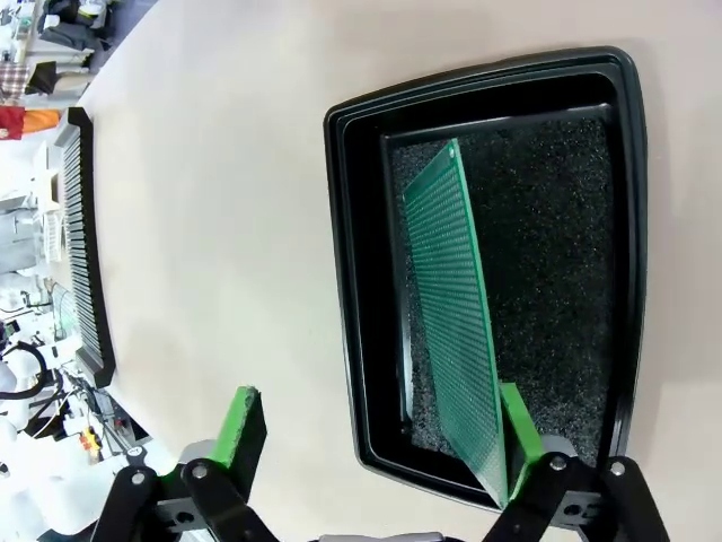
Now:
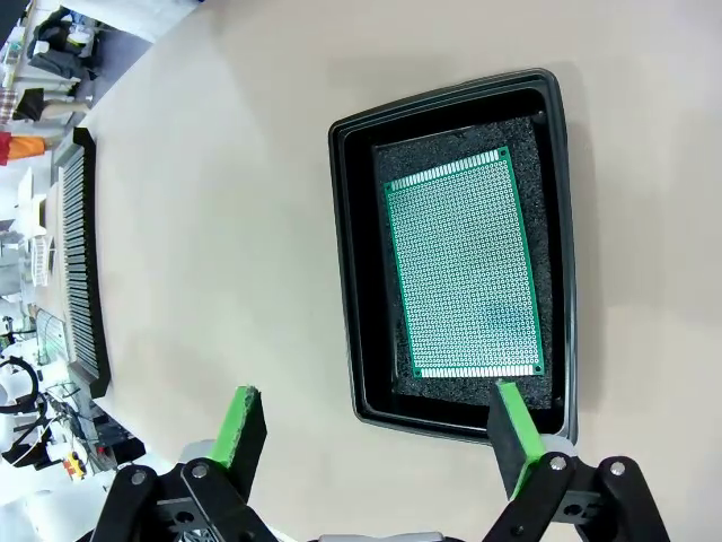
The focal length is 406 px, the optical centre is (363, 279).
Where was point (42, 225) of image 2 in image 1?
[54, 200]
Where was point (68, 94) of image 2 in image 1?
[82, 65]
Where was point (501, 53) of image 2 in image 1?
[553, 21]
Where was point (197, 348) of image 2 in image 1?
[195, 350]
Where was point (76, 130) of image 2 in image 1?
[71, 110]
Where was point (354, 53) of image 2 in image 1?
[362, 17]
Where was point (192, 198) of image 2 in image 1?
[183, 187]
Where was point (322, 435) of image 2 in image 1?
[325, 461]
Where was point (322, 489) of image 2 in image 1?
[326, 513]
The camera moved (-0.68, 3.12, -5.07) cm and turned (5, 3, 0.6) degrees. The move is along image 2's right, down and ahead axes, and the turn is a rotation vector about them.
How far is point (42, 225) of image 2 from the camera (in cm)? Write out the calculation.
Match in image 1: (54, 200)
Lens distortion: too large to triangulate
Depth ≈ 153.5 cm
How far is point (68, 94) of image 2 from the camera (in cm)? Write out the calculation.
Match in image 1: (82, 65)
Lens distortion: too large to triangulate
Depth ≈ 312.6 cm
